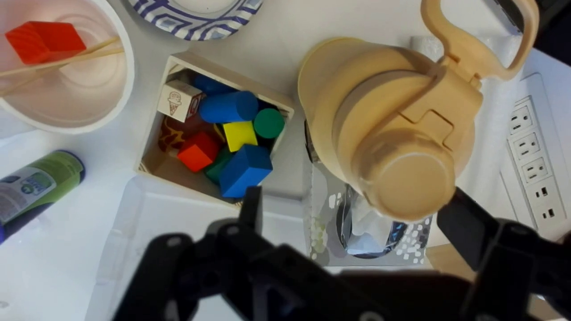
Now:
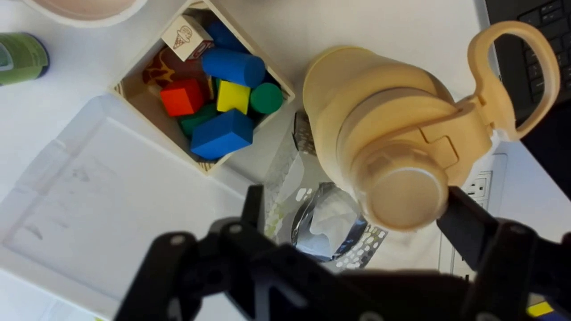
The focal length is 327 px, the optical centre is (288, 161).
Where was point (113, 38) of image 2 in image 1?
[124, 124]
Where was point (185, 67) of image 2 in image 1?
[189, 125]
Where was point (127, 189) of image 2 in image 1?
hidden
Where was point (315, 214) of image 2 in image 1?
[353, 215]
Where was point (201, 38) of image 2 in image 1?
[190, 96]
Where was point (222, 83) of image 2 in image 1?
[224, 126]
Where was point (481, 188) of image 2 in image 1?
[525, 117]
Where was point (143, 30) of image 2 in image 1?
[144, 106]
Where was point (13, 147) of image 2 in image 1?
[86, 246]
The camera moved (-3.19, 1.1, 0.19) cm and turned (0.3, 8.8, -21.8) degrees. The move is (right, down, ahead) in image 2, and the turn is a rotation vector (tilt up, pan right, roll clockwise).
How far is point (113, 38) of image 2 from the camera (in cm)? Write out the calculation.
In image 1: (124, 124)
Lens distortion: small
Corrected for the turn = (124, 124) rotated by (-0.3, -8.8, 21.8) degrees = (85, 49)
Parallax in x = 85 − 113 = -28 px
Pixels from centre = 85 − 288 = -203 px
Depth = (focal length × move right − pixels from centre × move ahead) / parallax = (327 × (-3.19) − (-203) × 0.19) / (-28) = (-1043.13 − (-38.57)) / (-28) = -1004.56 / (-28) = 35.9 cm
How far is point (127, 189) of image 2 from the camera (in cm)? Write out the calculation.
In image 1: hidden, so can't triangulate
Depth by eye ≈ 36.4 cm
